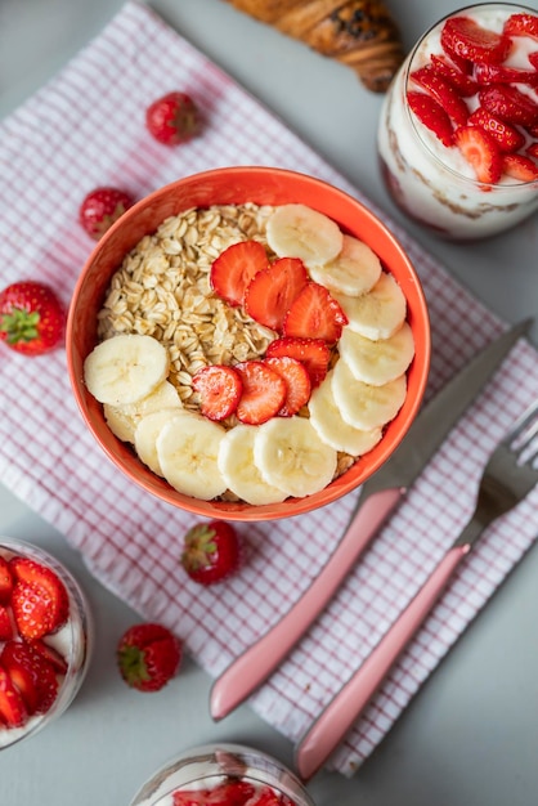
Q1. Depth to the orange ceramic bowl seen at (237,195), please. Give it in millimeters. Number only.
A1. 581

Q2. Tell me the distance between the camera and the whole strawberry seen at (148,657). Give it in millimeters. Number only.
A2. 587

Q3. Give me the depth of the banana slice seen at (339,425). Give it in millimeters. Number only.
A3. 557

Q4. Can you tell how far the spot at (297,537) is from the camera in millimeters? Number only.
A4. 614

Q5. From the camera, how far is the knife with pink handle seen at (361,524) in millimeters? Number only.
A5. 602

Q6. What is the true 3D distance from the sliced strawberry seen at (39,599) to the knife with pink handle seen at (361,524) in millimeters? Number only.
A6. 142

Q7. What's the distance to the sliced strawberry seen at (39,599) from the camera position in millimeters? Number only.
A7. 570

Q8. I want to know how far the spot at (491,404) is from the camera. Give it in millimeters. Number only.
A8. 621

